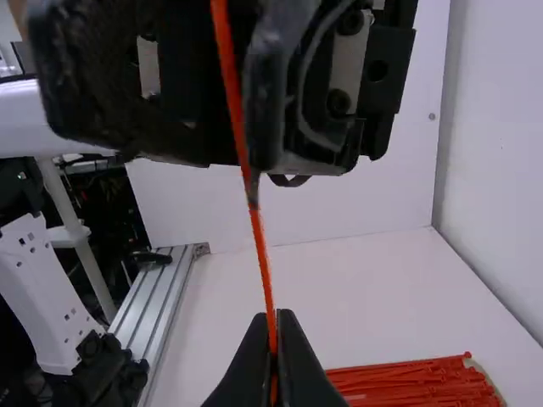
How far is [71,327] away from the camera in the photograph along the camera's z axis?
391mm

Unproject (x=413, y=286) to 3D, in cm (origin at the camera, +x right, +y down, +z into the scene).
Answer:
(30.3, 17.0, 71.3)

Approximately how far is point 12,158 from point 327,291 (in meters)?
0.601

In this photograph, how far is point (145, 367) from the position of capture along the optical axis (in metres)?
0.556

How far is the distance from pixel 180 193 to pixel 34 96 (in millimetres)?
605

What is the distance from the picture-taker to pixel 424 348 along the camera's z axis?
575 mm

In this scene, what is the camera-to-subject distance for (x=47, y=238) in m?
0.369

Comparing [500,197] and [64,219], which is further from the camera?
[64,219]

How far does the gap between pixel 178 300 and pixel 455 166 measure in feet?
2.338

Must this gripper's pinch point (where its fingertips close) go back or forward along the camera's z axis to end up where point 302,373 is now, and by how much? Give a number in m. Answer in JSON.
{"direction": "back", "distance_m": 0.035}

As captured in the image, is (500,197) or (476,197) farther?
(476,197)

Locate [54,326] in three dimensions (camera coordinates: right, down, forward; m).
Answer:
(-0.244, 0.133, 0.368)

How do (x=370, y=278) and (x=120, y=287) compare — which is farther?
(x=120, y=287)

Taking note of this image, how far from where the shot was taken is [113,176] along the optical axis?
1.625m

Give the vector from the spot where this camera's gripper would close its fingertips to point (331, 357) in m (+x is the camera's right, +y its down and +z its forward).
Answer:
(0.102, 0.229, 0.487)

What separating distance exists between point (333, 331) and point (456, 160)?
1.630 feet

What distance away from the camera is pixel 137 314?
683mm

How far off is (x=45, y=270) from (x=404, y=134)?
0.743 m

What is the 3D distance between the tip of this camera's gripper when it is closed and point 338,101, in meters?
0.069

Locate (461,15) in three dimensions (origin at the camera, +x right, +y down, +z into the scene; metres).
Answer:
(0.394, -0.400, 0.686)

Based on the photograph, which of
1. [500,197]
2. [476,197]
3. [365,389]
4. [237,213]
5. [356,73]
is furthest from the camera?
[237,213]

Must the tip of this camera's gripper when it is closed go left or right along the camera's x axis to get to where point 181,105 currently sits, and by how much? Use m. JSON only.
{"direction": "left", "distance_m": 0.027}

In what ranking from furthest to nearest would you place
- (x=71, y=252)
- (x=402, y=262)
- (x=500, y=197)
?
1. (x=71, y=252)
2. (x=402, y=262)
3. (x=500, y=197)

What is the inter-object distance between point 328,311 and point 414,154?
43.2cm

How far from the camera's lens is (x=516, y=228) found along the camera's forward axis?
2.001 ft

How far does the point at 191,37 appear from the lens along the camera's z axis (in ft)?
0.291

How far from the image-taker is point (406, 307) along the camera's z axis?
0.662m
